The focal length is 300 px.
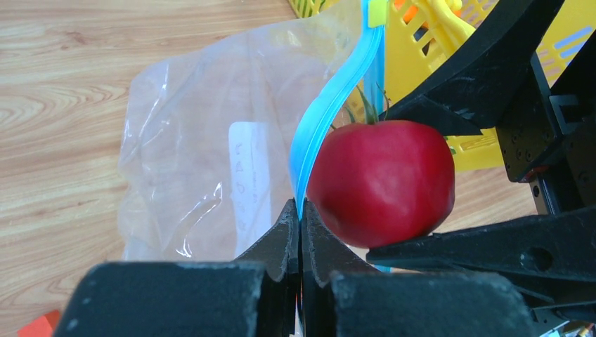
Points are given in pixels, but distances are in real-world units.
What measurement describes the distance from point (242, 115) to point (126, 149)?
0.145 meters

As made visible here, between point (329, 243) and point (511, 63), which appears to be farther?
point (511, 63)

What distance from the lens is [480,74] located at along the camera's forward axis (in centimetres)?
14.4

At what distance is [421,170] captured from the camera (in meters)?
0.132

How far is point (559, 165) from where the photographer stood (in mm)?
146

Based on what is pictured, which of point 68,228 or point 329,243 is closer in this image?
point 329,243

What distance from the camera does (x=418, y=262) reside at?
5.29 inches

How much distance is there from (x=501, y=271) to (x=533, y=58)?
0.104 m

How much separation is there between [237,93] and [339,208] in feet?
0.941

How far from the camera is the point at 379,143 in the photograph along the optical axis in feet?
0.441

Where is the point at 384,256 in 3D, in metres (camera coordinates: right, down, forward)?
(0.038, 0.040, 0.144)

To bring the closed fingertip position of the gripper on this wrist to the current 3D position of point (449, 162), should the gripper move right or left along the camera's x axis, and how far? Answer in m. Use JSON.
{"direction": "right", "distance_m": 0.070}

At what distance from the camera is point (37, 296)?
313mm

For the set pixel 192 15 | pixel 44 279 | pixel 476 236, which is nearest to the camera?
pixel 476 236

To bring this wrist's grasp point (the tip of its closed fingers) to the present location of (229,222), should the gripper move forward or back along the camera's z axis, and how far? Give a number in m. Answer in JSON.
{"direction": "forward", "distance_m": 0.199}

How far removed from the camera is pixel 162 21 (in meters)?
0.413

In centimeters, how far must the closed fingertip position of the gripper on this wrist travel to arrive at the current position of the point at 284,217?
3.1

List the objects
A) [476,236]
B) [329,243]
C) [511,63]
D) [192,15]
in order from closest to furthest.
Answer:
[329,243] < [476,236] < [511,63] < [192,15]

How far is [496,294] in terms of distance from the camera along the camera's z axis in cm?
3.2

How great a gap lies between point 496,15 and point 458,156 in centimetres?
17.6

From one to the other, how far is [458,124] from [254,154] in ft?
0.799

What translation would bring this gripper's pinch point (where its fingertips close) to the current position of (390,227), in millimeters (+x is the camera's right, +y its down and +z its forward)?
(39, 7, -17)

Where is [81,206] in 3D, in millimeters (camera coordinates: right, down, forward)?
(-252, 40, 341)

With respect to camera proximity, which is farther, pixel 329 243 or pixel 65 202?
pixel 65 202

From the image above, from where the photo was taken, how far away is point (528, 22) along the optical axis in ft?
0.399

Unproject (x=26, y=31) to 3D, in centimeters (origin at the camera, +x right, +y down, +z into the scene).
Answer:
(-33.9, -17.1, 36.8)

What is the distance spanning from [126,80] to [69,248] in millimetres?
210
